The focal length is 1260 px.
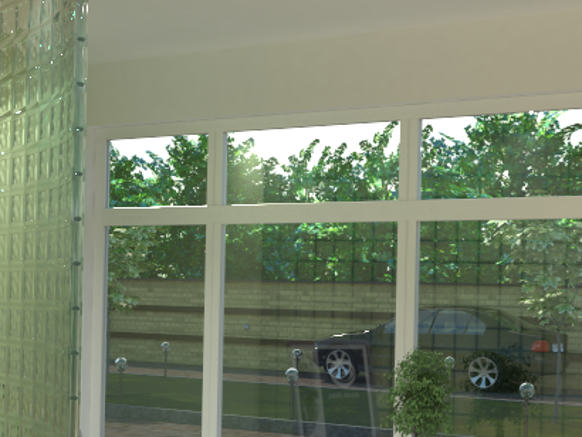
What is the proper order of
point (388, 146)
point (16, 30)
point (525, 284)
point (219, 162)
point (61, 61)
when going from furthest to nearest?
point (219, 162) → point (388, 146) → point (525, 284) → point (16, 30) → point (61, 61)

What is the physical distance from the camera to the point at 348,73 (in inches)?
351

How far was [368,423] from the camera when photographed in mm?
8796

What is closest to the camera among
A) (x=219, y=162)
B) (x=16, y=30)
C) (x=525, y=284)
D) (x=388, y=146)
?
(x=16, y=30)

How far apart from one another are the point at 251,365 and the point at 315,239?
3.55 ft

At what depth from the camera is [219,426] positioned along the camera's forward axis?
948 centimetres

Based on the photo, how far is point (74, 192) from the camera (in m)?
5.58

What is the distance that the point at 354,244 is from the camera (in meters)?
8.95

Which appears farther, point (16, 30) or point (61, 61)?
point (16, 30)

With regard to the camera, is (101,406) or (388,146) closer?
(388,146)

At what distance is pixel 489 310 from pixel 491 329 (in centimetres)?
13

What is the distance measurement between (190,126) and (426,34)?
2107mm

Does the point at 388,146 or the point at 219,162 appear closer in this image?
the point at 388,146

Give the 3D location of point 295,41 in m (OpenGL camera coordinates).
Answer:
(0.03, 1.27, -9.15)

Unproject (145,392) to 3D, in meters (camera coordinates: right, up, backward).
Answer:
(-1.15, -1.38, -9.88)

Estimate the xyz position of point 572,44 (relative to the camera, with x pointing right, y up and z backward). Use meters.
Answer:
(1.76, 1.08, -8.05)

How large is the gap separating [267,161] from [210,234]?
2.40 feet

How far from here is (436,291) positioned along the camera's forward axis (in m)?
8.59

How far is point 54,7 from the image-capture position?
242 inches

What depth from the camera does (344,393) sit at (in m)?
8.91

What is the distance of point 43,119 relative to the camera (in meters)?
6.27

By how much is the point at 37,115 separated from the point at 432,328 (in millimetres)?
3413

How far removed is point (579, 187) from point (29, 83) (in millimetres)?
3602
